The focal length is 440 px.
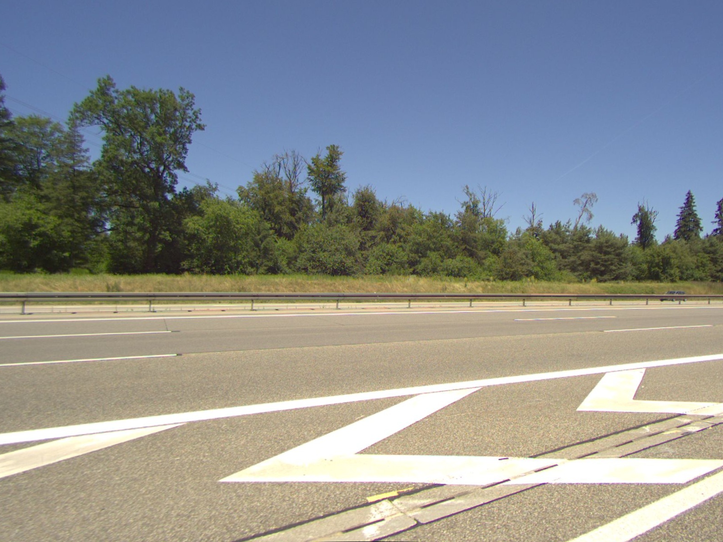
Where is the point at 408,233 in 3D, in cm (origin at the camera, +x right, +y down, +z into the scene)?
(827, -629, 7834)

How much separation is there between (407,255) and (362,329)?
66.0 m

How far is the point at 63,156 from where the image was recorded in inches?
2071

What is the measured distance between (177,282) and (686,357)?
1621 inches

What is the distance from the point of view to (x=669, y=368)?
7.16 metres

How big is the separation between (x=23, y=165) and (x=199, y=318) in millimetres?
64739

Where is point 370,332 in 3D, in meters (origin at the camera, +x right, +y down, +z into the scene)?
(0.23, 1.51, 11.28)

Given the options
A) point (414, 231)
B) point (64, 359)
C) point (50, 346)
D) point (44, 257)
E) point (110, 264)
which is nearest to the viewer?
point (64, 359)

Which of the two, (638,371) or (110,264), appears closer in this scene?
(638,371)

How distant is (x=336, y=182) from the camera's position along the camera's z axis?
3090 inches

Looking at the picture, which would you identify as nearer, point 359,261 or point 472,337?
point 472,337

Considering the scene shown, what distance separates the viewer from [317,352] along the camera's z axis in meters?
8.40

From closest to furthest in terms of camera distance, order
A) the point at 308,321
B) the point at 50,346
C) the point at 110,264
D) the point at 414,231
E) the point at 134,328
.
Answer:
the point at 50,346
the point at 134,328
the point at 308,321
the point at 110,264
the point at 414,231

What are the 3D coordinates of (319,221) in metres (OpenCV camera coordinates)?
(-6.99, -7.95, 74.25)

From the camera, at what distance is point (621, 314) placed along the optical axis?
1711cm

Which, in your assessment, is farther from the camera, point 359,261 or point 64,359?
point 359,261

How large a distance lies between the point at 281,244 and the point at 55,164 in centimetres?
2949

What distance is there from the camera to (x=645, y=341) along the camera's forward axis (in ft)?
33.3

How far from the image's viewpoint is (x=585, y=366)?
728cm

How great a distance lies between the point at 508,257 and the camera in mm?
77057

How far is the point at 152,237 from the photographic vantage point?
58950mm

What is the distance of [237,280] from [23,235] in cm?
2486

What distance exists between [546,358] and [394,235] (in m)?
71.5
